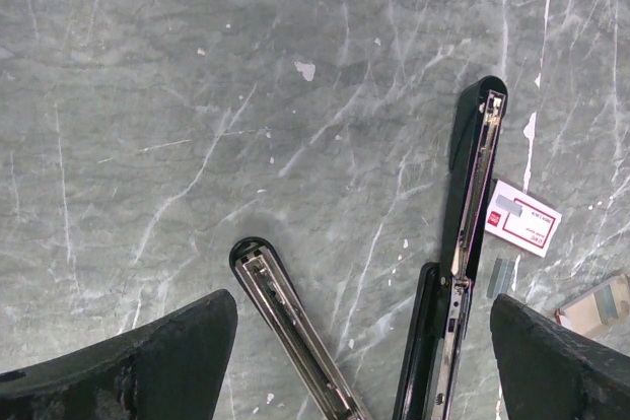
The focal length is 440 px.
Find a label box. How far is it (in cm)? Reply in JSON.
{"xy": [523, 217], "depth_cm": 34.1}
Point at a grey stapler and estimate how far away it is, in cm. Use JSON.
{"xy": [298, 336], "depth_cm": 28.1}
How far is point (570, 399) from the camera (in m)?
0.086
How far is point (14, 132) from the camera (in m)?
0.236
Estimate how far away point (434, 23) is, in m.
0.305
